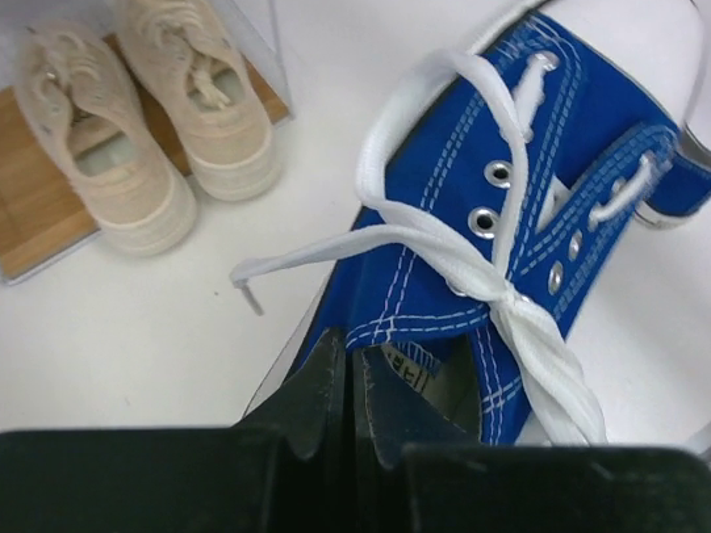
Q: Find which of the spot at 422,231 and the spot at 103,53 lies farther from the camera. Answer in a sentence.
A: The spot at 103,53 is further away.
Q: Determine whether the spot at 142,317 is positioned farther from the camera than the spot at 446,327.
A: Yes.
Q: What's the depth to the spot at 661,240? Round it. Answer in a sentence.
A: It's 18 inches away.
